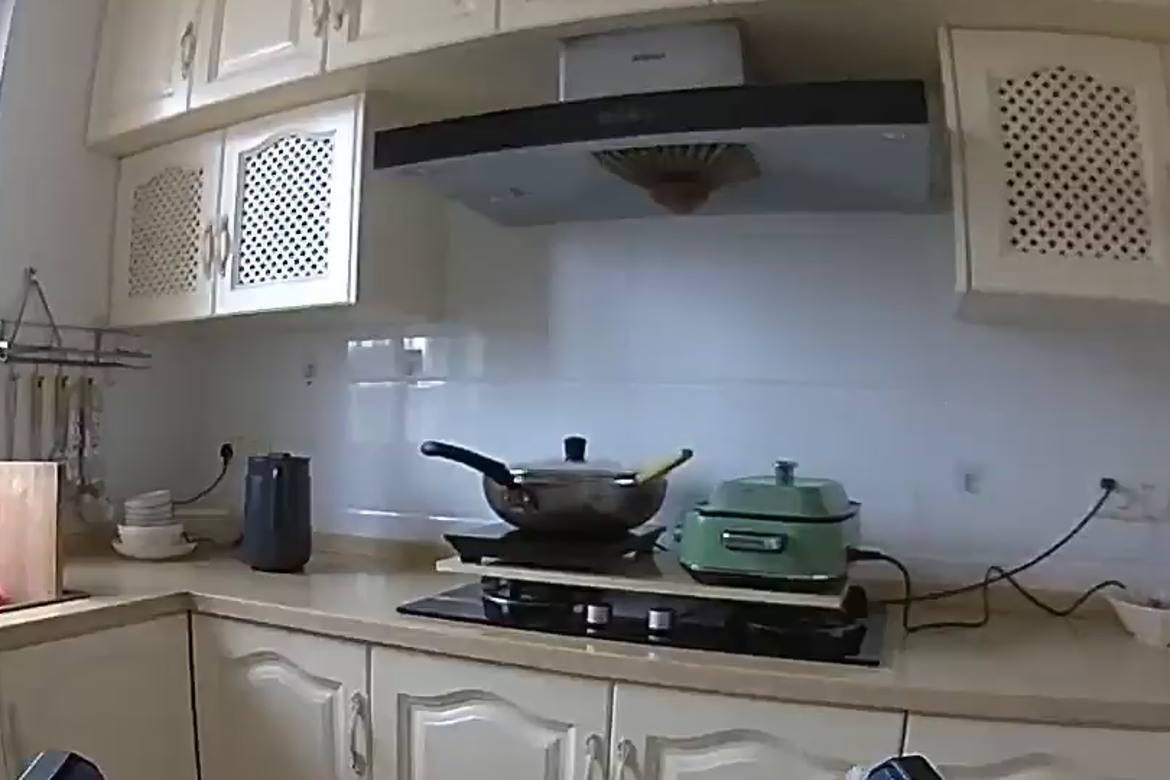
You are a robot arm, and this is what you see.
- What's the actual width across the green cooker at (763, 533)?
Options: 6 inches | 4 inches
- 6 inches
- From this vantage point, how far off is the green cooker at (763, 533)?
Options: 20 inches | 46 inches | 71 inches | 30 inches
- 46 inches
